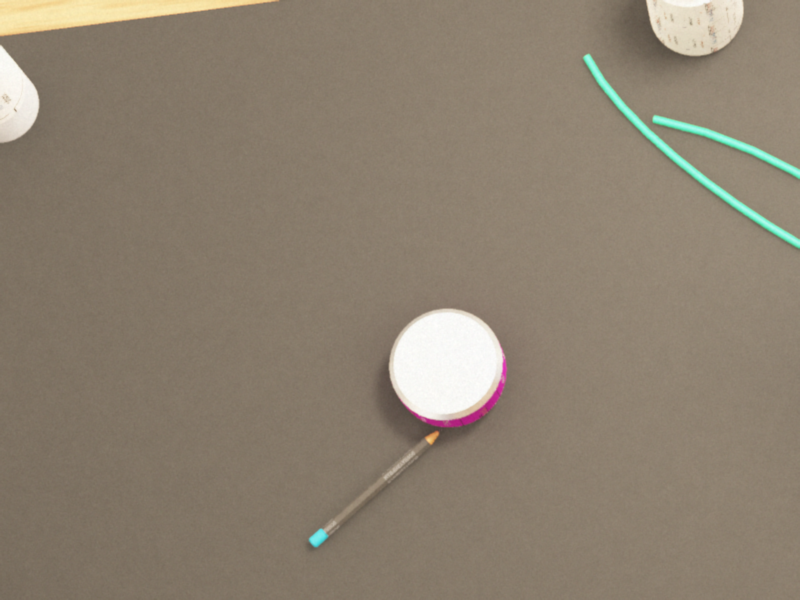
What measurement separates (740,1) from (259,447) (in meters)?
0.50

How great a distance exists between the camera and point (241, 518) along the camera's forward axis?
7.472 feet

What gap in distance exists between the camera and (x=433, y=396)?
2243mm

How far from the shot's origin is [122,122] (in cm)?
237.1

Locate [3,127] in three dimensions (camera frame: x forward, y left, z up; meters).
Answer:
(2.351, 0.309, 0.134)

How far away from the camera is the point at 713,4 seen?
2.21m

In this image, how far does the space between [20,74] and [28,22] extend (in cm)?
107.0

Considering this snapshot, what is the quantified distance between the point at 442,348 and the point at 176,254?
9.18 inches

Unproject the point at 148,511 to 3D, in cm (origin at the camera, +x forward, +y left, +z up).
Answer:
(228.9, 19.1, -16.0)

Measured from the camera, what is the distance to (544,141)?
7.600 feet

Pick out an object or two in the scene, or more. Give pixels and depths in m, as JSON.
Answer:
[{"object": "can", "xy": [448, 368], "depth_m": 2.247}]

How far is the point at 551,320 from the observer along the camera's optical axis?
7.482 ft

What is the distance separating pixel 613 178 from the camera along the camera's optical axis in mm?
2301

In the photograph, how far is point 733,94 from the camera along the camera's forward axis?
2304 mm

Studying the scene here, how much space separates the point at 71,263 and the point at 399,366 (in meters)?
0.28
